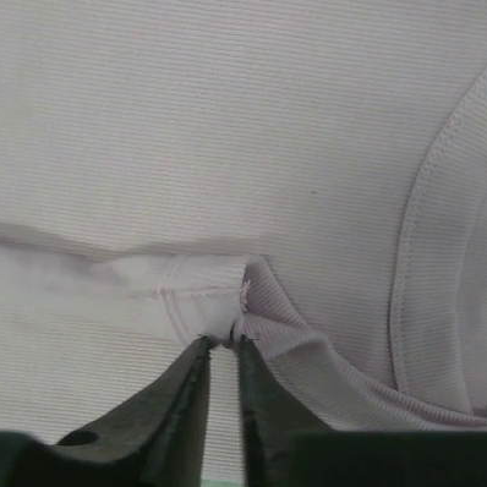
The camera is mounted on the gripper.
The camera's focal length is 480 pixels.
The fabric seen at (372,186), left or right of the fingertips, and how much?
right by 5.1 centimeters
